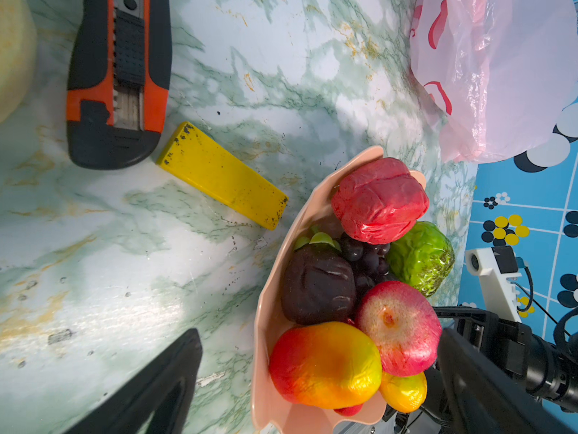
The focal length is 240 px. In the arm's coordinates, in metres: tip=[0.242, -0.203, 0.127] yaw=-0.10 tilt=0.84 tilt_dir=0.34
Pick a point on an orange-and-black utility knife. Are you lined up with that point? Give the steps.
Orange-and-black utility knife: pixel (117, 75)
Going straight down, the gripper lands at: (202, 260)
Error right in the image: about -0.040 m
Error up in the image: about 0.105 m
Image right, in the arm's axes = (cos(yaw), sin(yaw)) = (cos(-0.10), sin(-0.10)) = (0.995, -0.100)
Image up, in the arm's axes = (-sin(yaw), cos(yaw)) = (0.100, 0.995)
Move = error right * image right + error up * image up = -0.040 * (0.995, -0.100) + 0.105 * (0.100, 0.995) = (-0.029, 0.108) m
Goal = tip + move = (0.242, -0.203) + (-0.029, 0.108) = (0.213, -0.095) m
Distance to move = sqrt((-0.029)^2 + 0.108^2) = 0.112 m
Lined up (within 0.02 m)? 0.112 >= 0.02, so no
